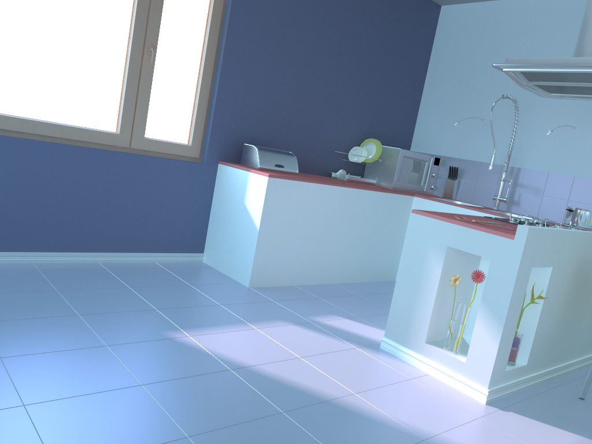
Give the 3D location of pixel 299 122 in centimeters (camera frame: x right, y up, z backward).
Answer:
(3, 79, -406)

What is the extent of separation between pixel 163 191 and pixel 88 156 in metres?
0.54

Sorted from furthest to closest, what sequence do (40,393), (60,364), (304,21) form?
(304,21)
(60,364)
(40,393)

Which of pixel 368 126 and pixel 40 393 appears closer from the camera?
pixel 40 393

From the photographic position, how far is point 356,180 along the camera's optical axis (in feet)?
14.1

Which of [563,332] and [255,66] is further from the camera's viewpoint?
[255,66]

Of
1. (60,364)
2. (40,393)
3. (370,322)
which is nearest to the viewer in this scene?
(40,393)

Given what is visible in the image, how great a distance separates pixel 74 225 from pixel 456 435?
242 cm

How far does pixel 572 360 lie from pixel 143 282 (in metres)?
2.50

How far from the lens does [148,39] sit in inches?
126

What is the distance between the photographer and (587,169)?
3818 millimetres

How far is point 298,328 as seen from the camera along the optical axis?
2.76 metres

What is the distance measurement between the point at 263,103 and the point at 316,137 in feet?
2.00

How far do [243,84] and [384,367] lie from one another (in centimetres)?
222

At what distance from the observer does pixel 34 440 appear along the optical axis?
145cm

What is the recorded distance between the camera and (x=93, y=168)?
3124 millimetres

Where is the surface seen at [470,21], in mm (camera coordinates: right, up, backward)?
(1567, 1806, -4608)

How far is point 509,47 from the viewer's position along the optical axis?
432cm

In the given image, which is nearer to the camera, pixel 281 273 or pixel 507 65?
pixel 507 65

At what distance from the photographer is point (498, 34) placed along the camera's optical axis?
4.40m

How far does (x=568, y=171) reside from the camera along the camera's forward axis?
3.92 m

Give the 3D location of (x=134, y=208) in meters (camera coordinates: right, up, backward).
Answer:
(-1.06, 0.09, -3.35)

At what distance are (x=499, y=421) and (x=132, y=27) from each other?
114 inches
